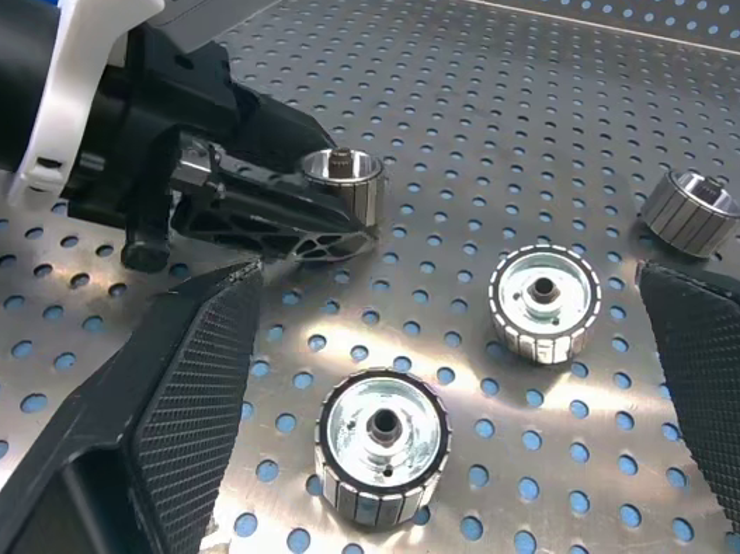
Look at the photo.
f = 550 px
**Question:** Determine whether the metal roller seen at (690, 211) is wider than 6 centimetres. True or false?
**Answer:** False.

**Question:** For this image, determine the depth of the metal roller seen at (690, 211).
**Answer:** 23.3 centimetres.

